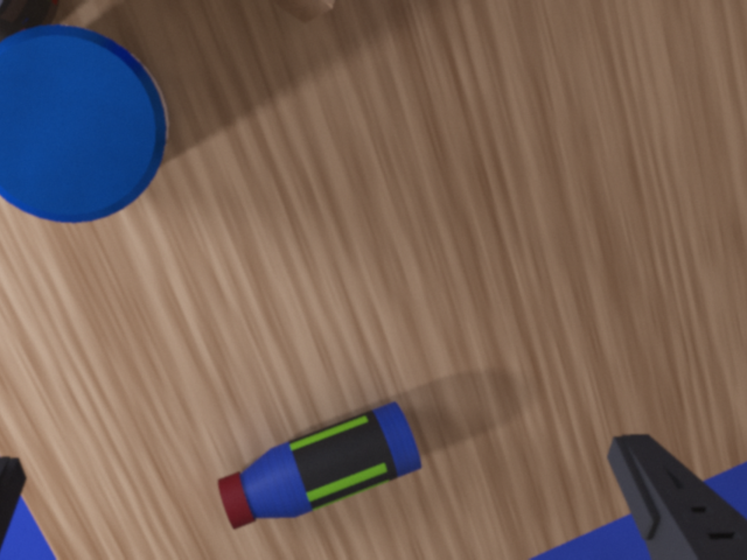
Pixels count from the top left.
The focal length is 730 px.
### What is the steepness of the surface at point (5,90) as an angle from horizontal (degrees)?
0

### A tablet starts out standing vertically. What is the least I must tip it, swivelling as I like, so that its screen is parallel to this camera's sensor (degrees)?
70

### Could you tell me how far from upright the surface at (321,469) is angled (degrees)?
62

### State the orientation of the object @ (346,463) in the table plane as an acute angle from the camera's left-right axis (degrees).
16

